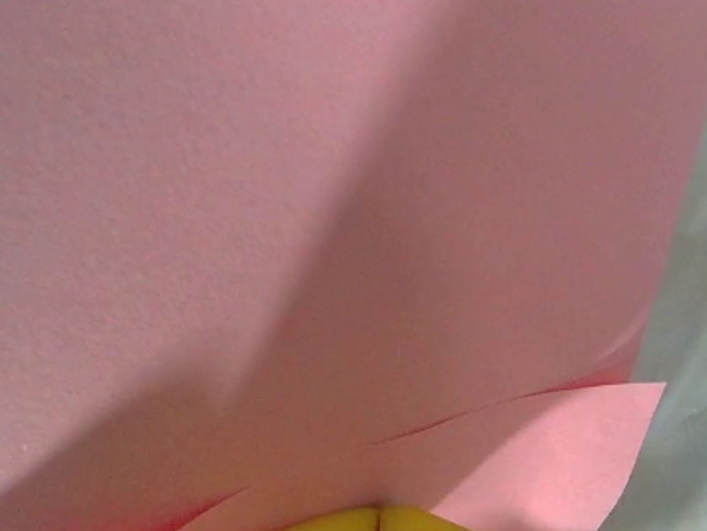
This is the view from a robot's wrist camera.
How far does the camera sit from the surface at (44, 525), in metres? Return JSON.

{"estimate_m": 0.064}

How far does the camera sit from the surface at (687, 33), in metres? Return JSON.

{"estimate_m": 0.086}

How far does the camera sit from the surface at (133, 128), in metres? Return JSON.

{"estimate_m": 0.055}

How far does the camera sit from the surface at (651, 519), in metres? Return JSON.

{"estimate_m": 0.143}

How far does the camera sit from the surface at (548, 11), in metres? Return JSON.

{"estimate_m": 0.073}

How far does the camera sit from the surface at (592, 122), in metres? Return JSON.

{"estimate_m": 0.083}

